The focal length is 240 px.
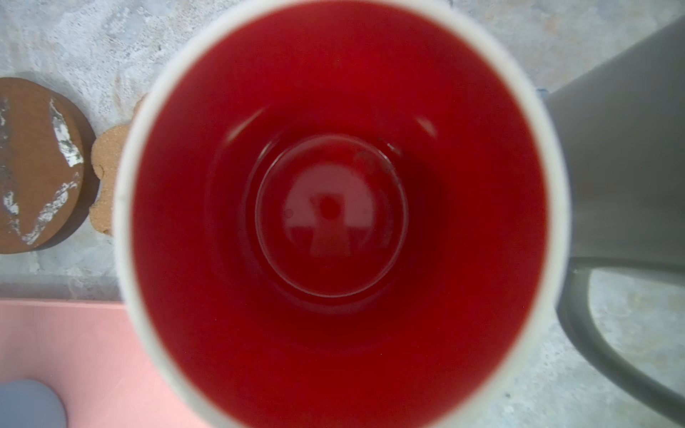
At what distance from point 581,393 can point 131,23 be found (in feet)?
1.238

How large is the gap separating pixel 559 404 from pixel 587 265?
107 millimetres

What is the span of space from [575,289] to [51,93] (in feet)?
1.068

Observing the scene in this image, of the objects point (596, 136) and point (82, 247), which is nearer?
point (596, 136)

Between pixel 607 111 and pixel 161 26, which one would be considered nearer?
pixel 607 111

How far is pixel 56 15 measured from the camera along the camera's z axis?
0.173 meters

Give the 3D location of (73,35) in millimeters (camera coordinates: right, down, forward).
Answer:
(-181, -120, 172)

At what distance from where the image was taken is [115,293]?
16.9cm

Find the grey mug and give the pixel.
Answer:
[623,178]

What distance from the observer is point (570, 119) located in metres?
0.085

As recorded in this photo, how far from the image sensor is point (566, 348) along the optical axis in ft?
0.496

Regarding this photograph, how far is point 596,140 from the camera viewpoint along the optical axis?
0.243ft

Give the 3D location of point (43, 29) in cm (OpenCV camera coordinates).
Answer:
(-20.4, -12.5, 17.3)

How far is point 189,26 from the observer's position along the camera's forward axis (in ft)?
0.551

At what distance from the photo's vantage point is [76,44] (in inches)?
6.76

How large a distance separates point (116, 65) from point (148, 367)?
19.8 cm

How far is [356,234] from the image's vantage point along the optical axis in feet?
0.391

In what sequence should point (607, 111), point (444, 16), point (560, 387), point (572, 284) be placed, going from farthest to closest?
point (560, 387), point (572, 284), point (607, 111), point (444, 16)
